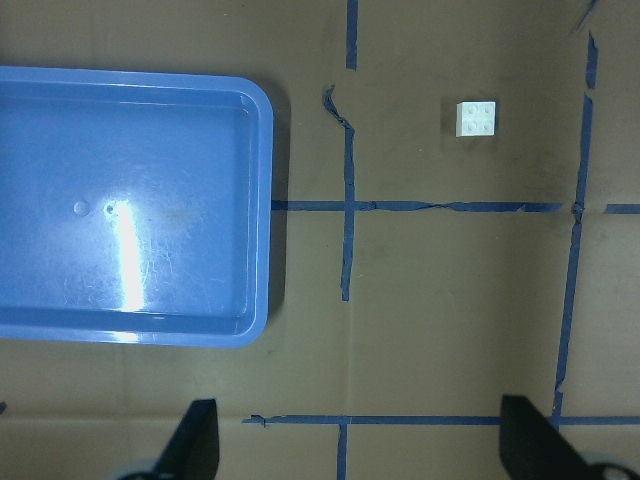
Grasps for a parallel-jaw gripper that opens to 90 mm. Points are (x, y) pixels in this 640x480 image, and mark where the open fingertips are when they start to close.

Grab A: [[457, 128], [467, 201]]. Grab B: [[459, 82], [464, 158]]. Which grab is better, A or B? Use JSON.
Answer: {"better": "B", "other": "finger_hits_object"}

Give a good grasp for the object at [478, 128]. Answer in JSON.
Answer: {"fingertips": [[445, 120], [500, 119]]}

